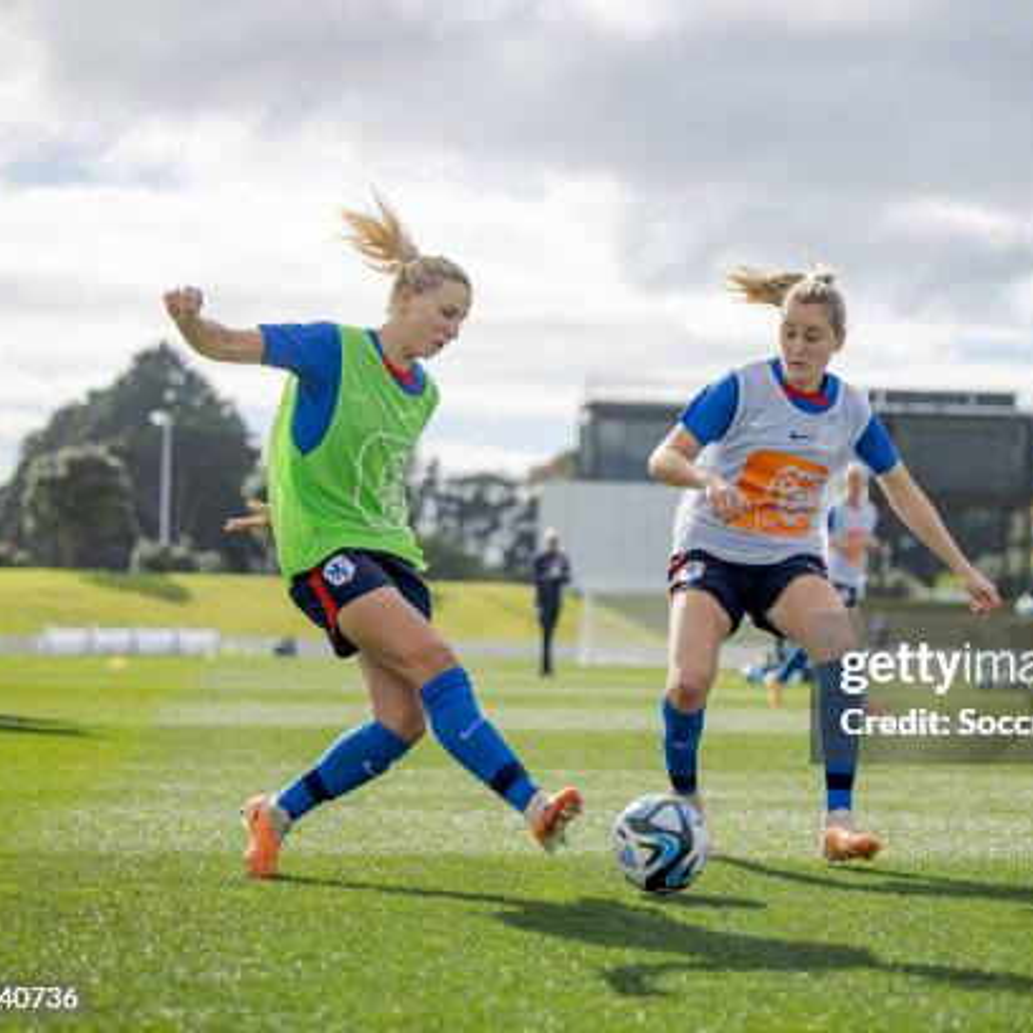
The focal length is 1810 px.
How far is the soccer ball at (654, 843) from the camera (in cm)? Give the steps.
Edges: (661, 792), (661, 894)
Actual size ≈ 31.9 cm
Size in the image = 894 - 792 = 102 px
Depth = focal length * actual size / size in the image = 1810 * 31.9 / 102 = 566.1 cm
